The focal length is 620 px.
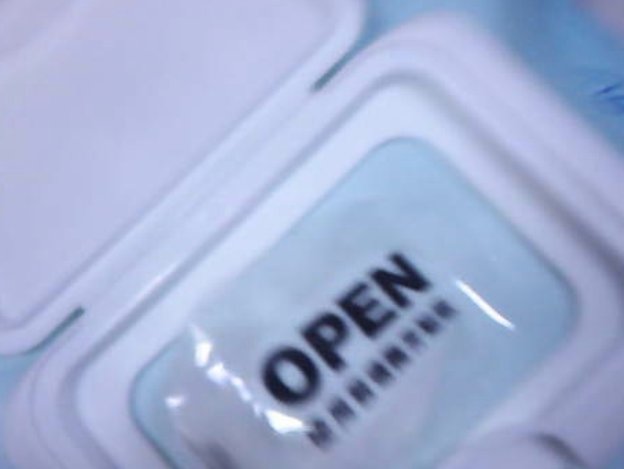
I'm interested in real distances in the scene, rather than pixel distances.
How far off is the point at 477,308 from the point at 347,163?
1.51 inches

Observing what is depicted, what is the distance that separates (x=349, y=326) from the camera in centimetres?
11.0

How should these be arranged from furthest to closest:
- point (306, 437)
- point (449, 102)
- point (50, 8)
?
point (50, 8)
point (449, 102)
point (306, 437)

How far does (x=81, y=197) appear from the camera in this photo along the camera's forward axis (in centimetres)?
13.2

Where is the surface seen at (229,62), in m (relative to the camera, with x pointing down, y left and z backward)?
(-0.036, 0.017, -0.134)

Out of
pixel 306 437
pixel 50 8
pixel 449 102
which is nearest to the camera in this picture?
pixel 306 437

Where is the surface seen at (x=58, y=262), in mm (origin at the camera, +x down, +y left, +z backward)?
(6, 50, -127)

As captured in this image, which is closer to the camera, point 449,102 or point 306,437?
point 306,437

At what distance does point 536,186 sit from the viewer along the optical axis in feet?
0.39

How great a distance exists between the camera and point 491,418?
0.11 meters

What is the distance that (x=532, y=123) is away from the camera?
11.9 centimetres

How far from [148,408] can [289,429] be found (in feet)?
0.10

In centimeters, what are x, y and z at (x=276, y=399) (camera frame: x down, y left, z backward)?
(2.8, 0.6, -10.4)

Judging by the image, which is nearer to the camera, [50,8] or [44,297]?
[44,297]

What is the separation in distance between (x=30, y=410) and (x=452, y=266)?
8.2 cm

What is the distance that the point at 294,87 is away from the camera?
130mm

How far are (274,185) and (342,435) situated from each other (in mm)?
50

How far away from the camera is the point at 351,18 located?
130 mm

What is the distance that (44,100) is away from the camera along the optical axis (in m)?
0.14

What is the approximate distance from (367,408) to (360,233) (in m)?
0.03

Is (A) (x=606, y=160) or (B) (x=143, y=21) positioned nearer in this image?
(A) (x=606, y=160)

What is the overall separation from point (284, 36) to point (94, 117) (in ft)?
0.14

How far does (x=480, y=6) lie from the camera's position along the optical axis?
13.6 centimetres
